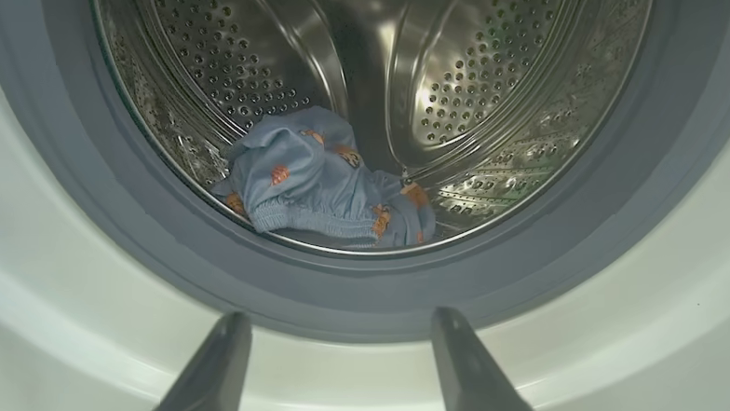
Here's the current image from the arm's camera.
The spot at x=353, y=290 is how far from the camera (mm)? ~278 mm.
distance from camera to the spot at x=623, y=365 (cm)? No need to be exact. ~28 cm.
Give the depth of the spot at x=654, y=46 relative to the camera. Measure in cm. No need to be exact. ~22 cm.
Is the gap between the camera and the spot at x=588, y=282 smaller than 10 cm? No.
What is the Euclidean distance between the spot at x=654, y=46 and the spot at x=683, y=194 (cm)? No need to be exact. ~7 cm.
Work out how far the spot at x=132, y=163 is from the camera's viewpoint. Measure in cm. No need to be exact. ~22 cm.
